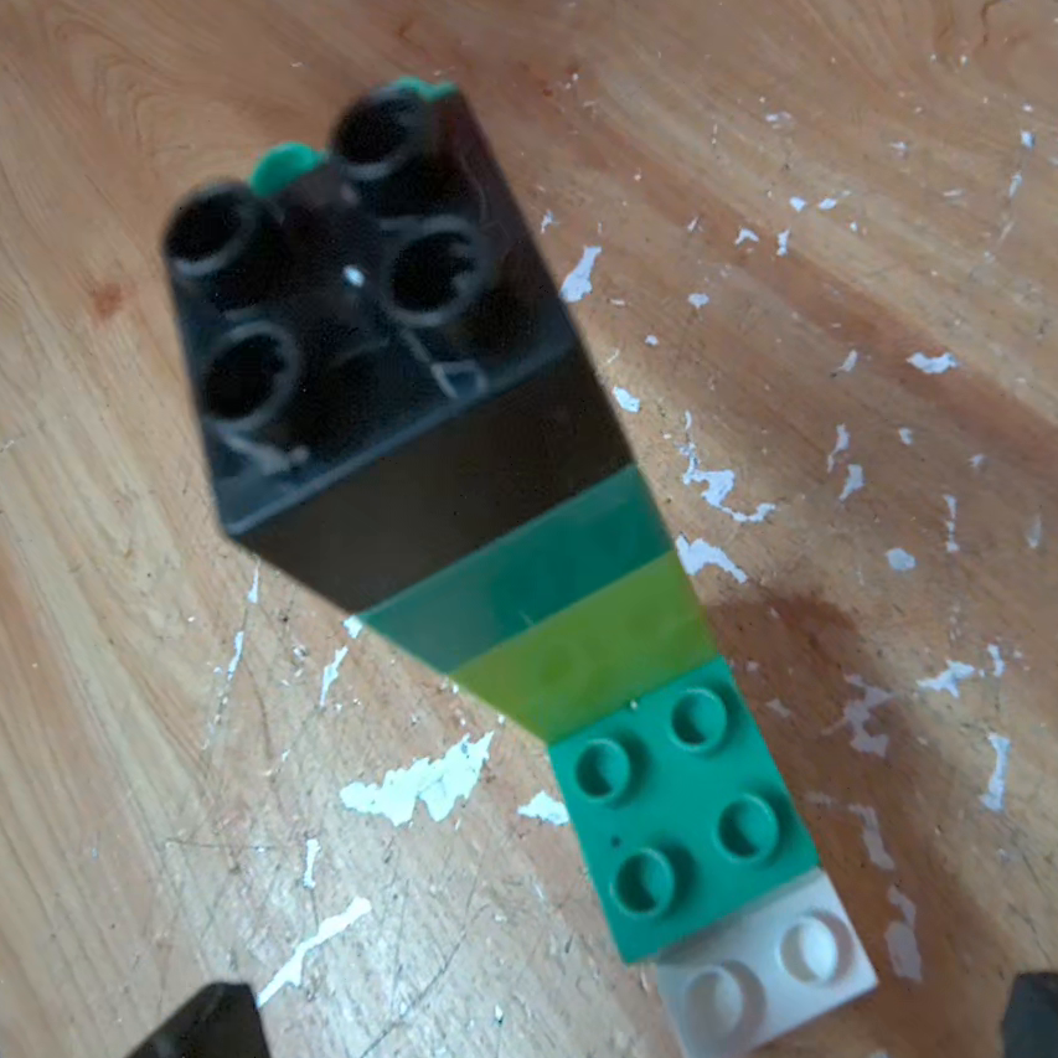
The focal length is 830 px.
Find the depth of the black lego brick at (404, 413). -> The camera is 6.4 centimeters from the black lego brick at (404, 413).
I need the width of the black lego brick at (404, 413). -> About 2.8 centimeters.
